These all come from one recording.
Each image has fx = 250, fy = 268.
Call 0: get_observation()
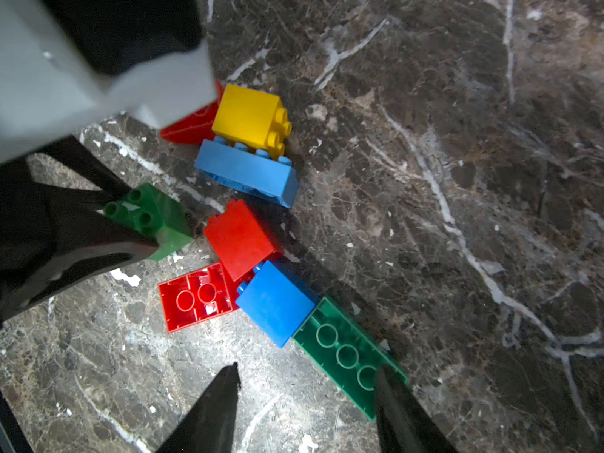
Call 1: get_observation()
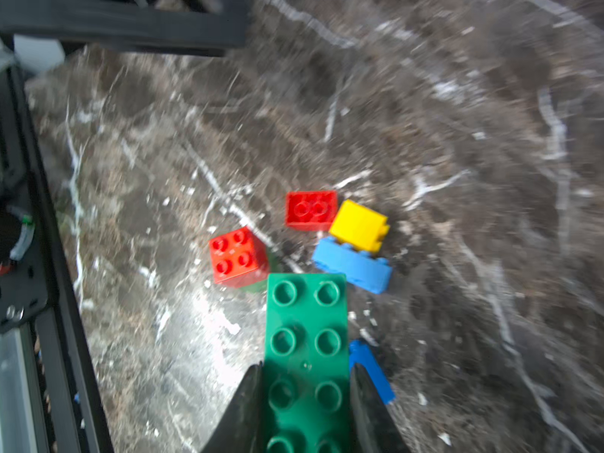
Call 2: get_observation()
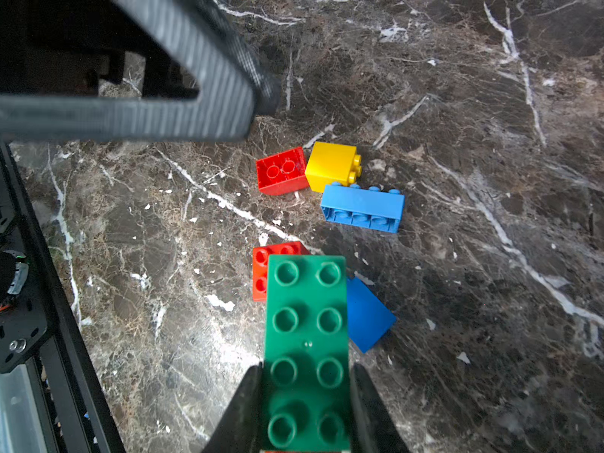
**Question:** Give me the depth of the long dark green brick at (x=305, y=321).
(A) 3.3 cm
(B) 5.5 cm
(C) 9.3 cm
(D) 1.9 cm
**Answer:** (C)

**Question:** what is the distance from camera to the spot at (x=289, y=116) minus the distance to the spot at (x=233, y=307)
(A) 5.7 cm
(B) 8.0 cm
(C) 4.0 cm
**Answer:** (A)

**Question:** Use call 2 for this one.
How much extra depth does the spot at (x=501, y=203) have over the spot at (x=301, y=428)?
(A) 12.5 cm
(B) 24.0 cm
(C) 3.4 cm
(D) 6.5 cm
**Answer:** (A)

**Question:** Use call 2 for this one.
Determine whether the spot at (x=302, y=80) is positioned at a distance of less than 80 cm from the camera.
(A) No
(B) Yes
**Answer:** (B)

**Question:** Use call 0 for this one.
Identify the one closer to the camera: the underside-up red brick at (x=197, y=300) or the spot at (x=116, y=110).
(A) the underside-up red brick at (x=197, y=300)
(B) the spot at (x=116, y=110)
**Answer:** (B)

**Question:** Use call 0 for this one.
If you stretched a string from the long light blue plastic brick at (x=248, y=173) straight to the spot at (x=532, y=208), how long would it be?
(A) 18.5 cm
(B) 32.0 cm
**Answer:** (A)

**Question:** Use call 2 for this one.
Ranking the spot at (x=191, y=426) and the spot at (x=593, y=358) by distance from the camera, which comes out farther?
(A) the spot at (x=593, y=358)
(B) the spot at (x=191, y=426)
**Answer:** (B)

